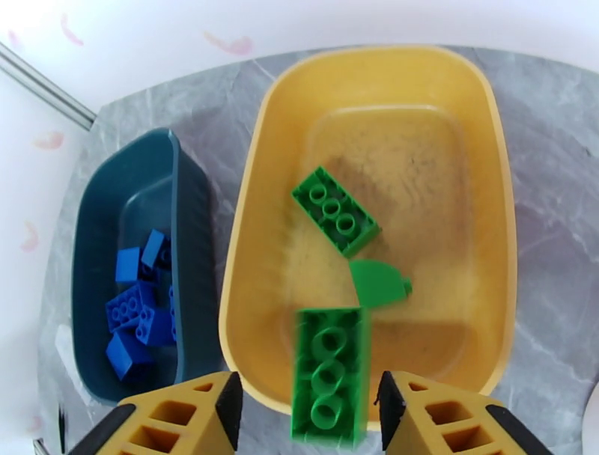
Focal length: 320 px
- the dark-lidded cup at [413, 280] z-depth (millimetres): can't see any dark-lidded cup
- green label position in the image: can't see any green label
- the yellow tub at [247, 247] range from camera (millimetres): 198
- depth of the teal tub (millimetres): 236
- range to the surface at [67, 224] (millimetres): 403
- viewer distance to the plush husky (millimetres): can't see any plush husky
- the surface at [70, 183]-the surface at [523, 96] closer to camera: surface at [523, 96]
